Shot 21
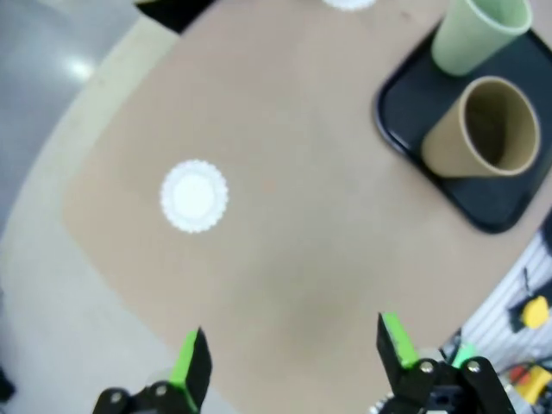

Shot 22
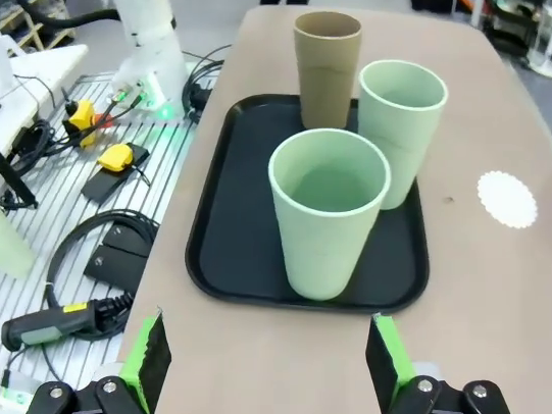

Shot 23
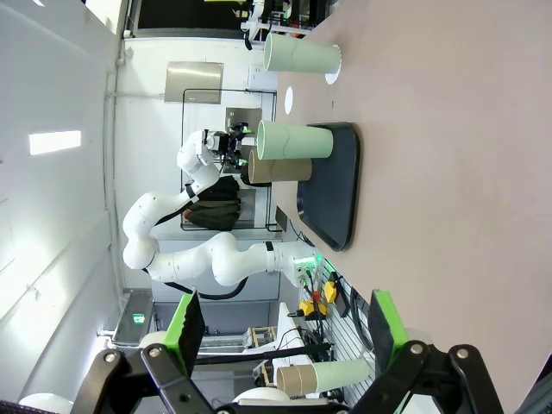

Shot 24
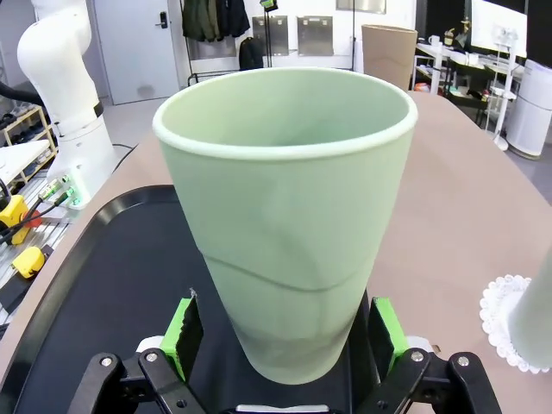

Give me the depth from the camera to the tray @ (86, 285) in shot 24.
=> about 23.6 centimeters
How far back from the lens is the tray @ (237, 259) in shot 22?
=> about 39.4 centimeters
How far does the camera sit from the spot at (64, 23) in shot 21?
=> about 120.0 centimeters
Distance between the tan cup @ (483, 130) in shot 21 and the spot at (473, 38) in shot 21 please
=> about 10.8 centimeters
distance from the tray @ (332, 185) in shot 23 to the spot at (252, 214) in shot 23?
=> about 410.1 centimeters
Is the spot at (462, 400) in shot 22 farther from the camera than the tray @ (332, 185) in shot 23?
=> no
